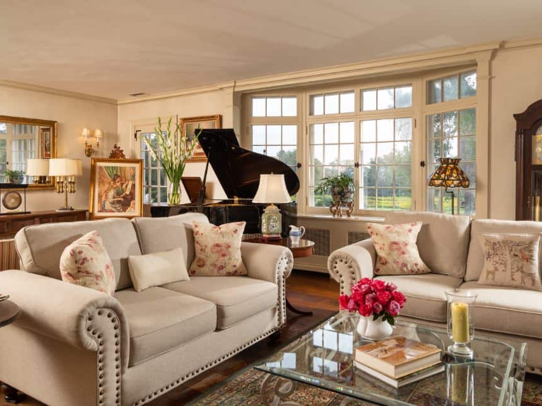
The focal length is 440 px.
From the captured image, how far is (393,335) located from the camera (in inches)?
86.4

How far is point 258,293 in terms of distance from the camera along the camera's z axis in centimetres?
300

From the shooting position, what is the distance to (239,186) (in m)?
5.29

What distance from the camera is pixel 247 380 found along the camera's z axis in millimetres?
2654

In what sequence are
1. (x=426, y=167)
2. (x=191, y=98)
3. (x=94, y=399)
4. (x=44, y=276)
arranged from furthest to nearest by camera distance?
(x=191, y=98)
(x=426, y=167)
(x=44, y=276)
(x=94, y=399)

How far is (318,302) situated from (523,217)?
6.75 feet

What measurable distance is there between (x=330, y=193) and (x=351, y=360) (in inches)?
153

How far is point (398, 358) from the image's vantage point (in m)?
1.81

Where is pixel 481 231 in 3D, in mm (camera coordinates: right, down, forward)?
(1600, 220, 3389)

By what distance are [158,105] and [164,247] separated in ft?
13.3

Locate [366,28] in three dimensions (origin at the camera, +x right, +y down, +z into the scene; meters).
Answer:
(0.82, -1.51, 3.85)

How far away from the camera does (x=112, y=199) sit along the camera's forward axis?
20.4ft

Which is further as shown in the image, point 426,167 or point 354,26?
point 426,167

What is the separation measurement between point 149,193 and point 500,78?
5.05 metres

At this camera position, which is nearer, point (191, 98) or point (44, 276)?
point (44, 276)

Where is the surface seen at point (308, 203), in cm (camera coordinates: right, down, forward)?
(51, 0, 606)

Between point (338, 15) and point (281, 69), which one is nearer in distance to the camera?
point (338, 15)

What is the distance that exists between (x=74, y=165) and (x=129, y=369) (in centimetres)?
458

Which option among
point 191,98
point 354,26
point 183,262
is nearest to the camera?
point 183,262

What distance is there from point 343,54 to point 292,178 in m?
1.42

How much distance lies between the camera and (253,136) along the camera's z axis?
20.5 ft

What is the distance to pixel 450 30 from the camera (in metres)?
3.91

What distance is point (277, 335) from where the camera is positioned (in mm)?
3306
